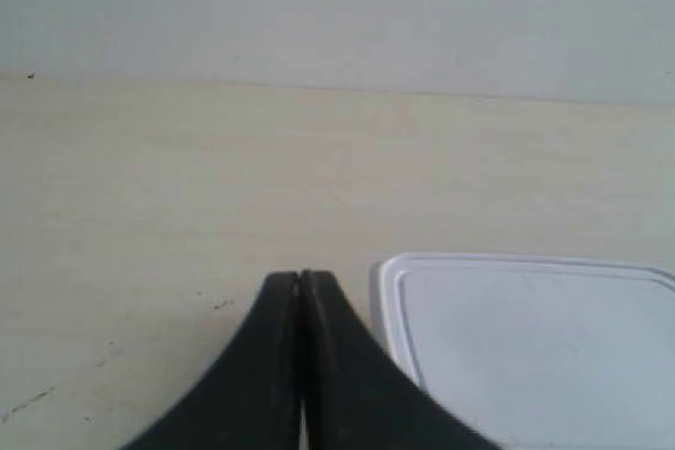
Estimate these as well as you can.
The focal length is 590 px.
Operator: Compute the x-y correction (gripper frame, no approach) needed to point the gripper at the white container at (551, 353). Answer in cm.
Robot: You'd move 12.2 cm to the right and 11.7 cm down.
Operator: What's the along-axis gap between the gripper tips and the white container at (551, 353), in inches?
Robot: Around 5.3 in forward.
